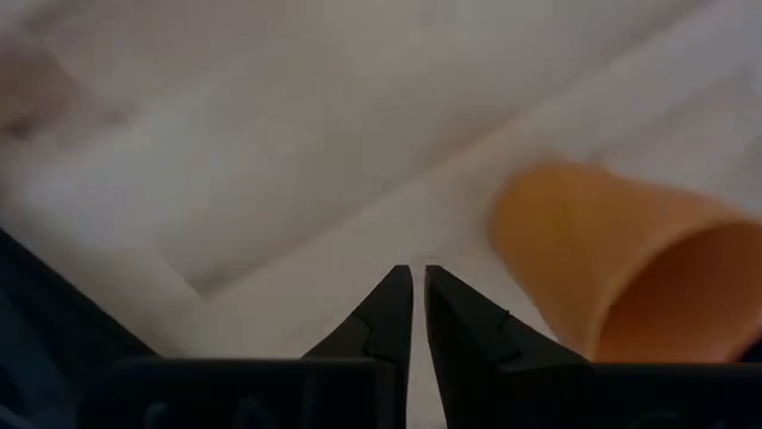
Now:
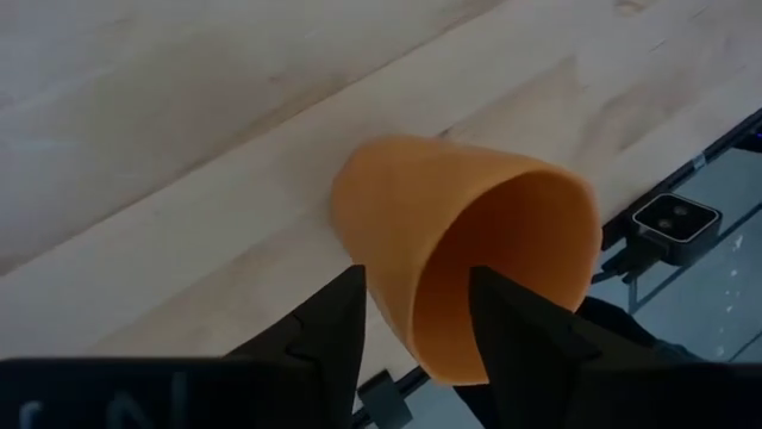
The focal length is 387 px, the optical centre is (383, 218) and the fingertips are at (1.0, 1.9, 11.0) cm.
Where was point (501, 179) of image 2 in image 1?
[686, 226]
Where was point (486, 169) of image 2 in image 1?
[670, 214]
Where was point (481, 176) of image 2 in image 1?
[666, 222]
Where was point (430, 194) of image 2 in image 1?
[610, 238]
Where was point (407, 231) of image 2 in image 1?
[588, 270]
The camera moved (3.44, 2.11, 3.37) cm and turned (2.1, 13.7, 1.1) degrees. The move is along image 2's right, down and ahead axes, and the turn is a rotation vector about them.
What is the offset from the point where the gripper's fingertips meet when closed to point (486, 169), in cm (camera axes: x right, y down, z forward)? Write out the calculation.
In image 1: (670, 214)
Lens distortion: small
Corrected for the turn = (670, 214) rotated by (-2.1, -13.7, -1.1) degrees = (546, 224)
Parallax in x = 546 - 486 = 60 px
Pixels from centre = 546 - 383 = 163 px
Depth = (focal length · move right - pixels from centre · move ahead) / parallax = (387 · 3.44 - 163 · 3.37) / 60 = (1331.28 - 549.31) / 60 = 781.97 / 60 = 13.0 cm
Right of the camera = (x - centre x) · depth / focal length = (486 - 383) · 13.0 / 387 = 3.5 cm
Down from the camera = (y - centre y) · depth / focal length = (169 - 218) · 13.0 / 387 = -1.6 cm
Offset = (right, down, depth) - fingertips = (3.5, -1.6, 13.0) - (1.0, 1.9, 11.0) = (2.5, -3.5, 2.0) cm
Is that point where the fingertips would close? no
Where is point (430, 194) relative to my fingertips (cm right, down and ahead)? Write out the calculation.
In image 1: (610, 238)
Lens distortion: small
Corrected for the turn = (610, 238) rotated by (-2.1, -13.7, -1.1) degrees = (500, 247)
Parallax in x = 500 - 430 = 70 px
Pixels from centre = 500 - 383 = 117 px
Depth = (focal length · move right - pixels from centre · move ahead) / parallax = (387 · 3.44 - 117 · 3.37) / 70 = (1331.28 - 394.29) / 70 = 936.99 / 70 = 13.4 cm
Right of the camera = (x - centre x) · depth / focal length = (430 - 383) · 13.4 / 387 = 1.6 cm
Down from the camera = (y - centre y) · depth / focal length = (194 - 218) · 13.4 / 387 = -0.8 cm
Offset = (right, down, depth) - fingertips = (1.6, -0.8, 13.4) - (1.0, 1.9, 11.0) = (0.6, -2.7, 2.4) cm
Is that point where the fingertips would close? no
